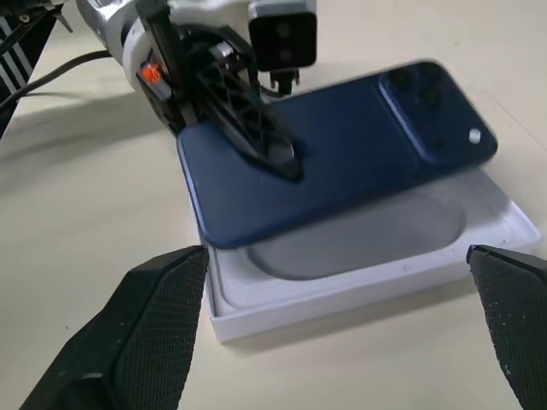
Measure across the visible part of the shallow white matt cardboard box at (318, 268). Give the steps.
Real size ≈ 18.5 cm
Opposite edges: (209, 301), (519, 208)
Size in the image = √((519 − 209)² + (301 − 208)²) = 324 px
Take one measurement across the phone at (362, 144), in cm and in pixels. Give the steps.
Real size ≈ 15.8 cm
Opposite edges: (191, 193), (475, 112)
Size in the image = √((475 − 191)² + (193 − 112)²) = 295 px
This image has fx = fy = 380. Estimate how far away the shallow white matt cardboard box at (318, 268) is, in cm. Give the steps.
Distance from the camera = focal length × real size ÷ size in the image = 380 × 18.5 ÷ 324 = 21.7 cm
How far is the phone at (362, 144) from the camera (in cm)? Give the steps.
Distance from the camera = focal length × real size ÷ size in the image = 380 × 15.8 ÷ 295 = 20.4 cm
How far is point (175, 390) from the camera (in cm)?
7.7
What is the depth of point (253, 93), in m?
0.196
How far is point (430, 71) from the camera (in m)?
0.220
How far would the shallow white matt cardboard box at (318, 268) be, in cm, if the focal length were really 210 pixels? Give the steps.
Distance from the camera = focal length × real size ÷ size in the image = 210 × 18.5 ÷ 324 = 12.0 cm
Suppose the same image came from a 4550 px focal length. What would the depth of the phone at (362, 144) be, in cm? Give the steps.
Distance from the camera = focal length × real size ÷ size in the image = 4550 × 15.8 ÷ 295 = 243.7 cm
